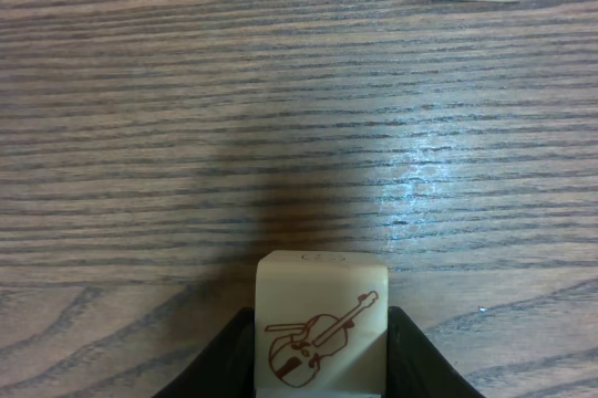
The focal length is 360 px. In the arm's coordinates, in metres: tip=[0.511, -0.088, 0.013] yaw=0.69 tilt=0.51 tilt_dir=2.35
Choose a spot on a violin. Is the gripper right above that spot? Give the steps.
Violin: at (317, 341)
Going straight down, the gripper lands at: (311, 326)
Gap right in the image ≈ 0.003 m
Gap up in the image ≈ 0.002 m
Image right, in the arm's axes = (cos(yaw), sin(yaw)) = (cos(0.69), sin(0.69)) = (0.771, 0.637)
Image up, in the arm's axes = (-sin(yaw), cos(yaw)) = (-0.637, 0.771)
Move = gap right × image right + gap up × image up = 0.003 × (0.771, 0.637) + 0.002 × (-0.637, 0.771) = (0.001, 0.003) m
New position = tip + move = (0.511, -0.088) + (0.001, 0.003) = (0.512, -0.085) m
Length of the move = √(0.001² + 0.003²) = 0.003 m
Lined up (within 0.02 m)? 0.003 < 0.02, so yes
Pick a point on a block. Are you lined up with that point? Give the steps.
Block: at (321, 287)
Going straight down, the gripper lands at: (311, 326)
Gap right in the image ≈ 0.003 m
Gap up in the image ≈ 0.013 m
Image right, in the arm's axes = (cos(yaw), sin(yaw)) = (cos(0.69), sin(0.69)) = (0.771, 0.637)
Image up, in the arm's axes = (-sin(yaw), cos(yaw)) = (-0.637, 0.771)
Move = gap right × image right + gap up × image up = 0.003 × (0.771, 0.637) + 0.013 × (-0.637, 0.771) = (-0.006, 0.012) m
New position = tip + move = (0.511, -0.088) + (-0.006, 0.012) = (0.505, -0.076) m
Length of the move = √((-0.006)² + 0.012²) = 0.013 m
Lined up (within 0.02 m)? 0.013 < 0.02, so yes
